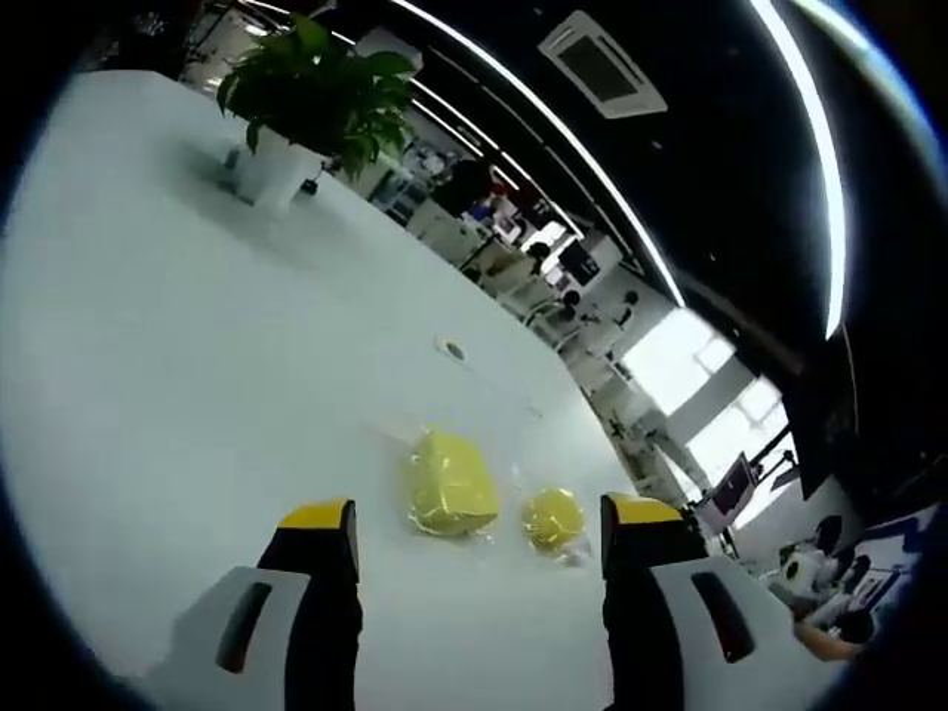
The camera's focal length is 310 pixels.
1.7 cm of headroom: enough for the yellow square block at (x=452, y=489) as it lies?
No.
